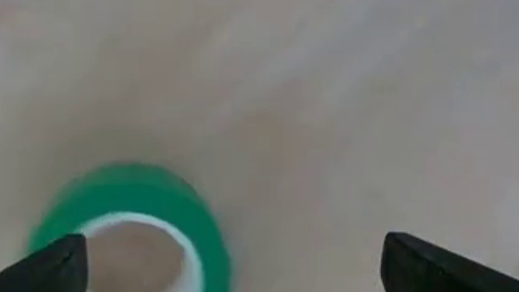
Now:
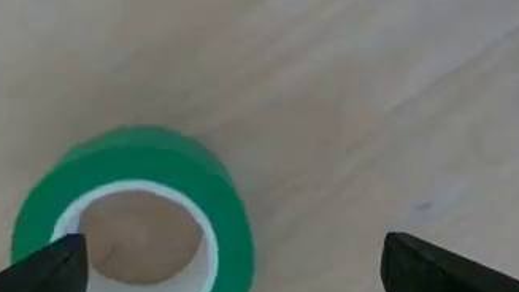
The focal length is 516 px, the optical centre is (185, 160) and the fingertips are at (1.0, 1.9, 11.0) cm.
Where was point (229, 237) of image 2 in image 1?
[208, 252]
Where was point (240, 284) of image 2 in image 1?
out of view
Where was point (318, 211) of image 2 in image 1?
[283, 218]
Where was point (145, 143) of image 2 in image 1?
[121, 180]
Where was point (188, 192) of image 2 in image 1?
[165, 217]
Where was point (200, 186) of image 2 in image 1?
[176, 210]
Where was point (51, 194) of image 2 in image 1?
[44, 237]
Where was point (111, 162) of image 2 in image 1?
[94, 201]
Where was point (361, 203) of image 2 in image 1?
[319, 207]
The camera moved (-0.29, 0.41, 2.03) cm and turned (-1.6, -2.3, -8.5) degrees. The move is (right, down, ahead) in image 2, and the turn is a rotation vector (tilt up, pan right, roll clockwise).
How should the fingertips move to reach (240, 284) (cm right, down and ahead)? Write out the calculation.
Match in image 1: out of view, so can't triangulate
Estimated depth ~ 13.3 cm
Right of the camera = (x - centre x) * depth / focal length = (240 - 185) * 13.3 / 516 = 1.4 cm
Down from the camera = (y - centre y) * depth / focal length = (284 - 160) * 13.3 / 516 = 3.2 cm
From the fingertips = (right, down, depth) - fingertips = (1.4, 3.2, 13.3) - (1.0, 1.9, 11.0) = (0.4, 1.3, 2.3) cm
Between the fingers? no
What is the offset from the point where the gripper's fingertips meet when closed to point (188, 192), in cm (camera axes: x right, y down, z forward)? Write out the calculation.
Match in image 1: (165, 217)
Lens distortion: small, but the parallax is too slight for a reliable depth
Estimated depth ~ 12.6 cm
Right of the camera = (x - centre x) * depth / focal length = (188 - 185) * 12.6 / 516 = 0.1 cm
Down from the camera = (y - centre y) * depth / focal length = (192 - 160) * 12.6 / 516 = 0.8 cm
From the fingertips = (right, down, depth) - fingertips = (0.1, 0.8, 12.6) - (1.0, 1.9, 11.0) = (-0.9, -1.1, 1.6) cm
Between the fingers? no
